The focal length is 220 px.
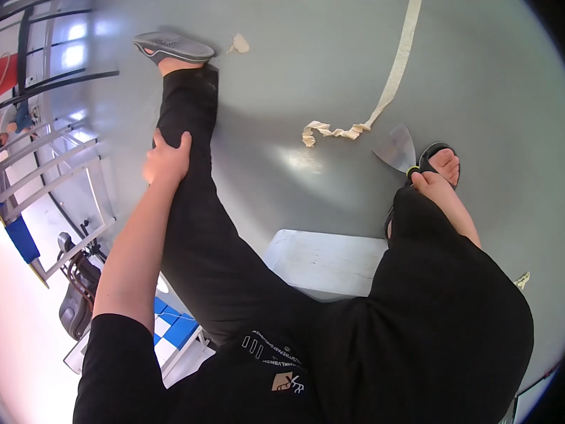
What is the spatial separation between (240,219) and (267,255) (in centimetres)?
15.2

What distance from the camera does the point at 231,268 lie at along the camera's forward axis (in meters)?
0.413

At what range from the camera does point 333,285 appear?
0.458 meters

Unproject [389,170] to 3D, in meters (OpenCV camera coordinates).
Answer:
(0.239, -0.091, 0.434)

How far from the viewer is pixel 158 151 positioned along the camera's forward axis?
39.8cm

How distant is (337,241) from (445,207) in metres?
0.339

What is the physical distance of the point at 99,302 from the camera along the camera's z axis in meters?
0.187

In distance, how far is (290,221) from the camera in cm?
60.1

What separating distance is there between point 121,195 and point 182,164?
95.0cm

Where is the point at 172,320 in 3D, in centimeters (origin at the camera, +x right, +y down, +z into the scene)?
(-89.8, 91.3, 147.4)

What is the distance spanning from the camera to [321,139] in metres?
0.464

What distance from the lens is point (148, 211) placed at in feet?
1.003

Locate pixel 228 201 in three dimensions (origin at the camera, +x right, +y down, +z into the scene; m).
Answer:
(-0.158, -0.031, 0.624)

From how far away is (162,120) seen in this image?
1.403 feet

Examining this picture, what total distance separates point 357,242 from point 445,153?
325 mm

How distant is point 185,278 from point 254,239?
288 mm

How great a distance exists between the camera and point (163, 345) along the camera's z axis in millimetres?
1227

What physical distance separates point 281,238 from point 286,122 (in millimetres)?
313
